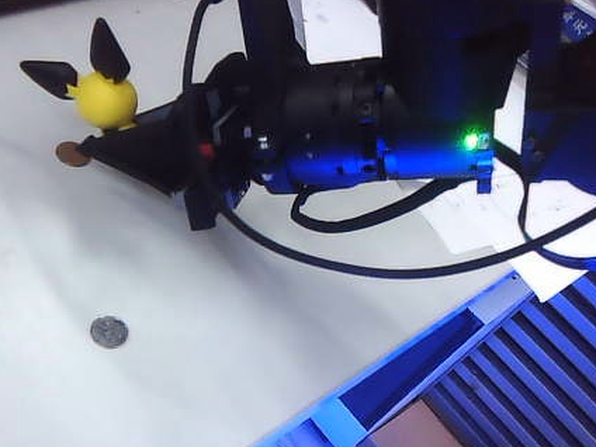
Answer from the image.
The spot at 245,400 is 0.0 inches above the tabletop.
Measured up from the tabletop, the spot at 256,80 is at 4.4 inches.
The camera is 10.5 inches above the tabletop.
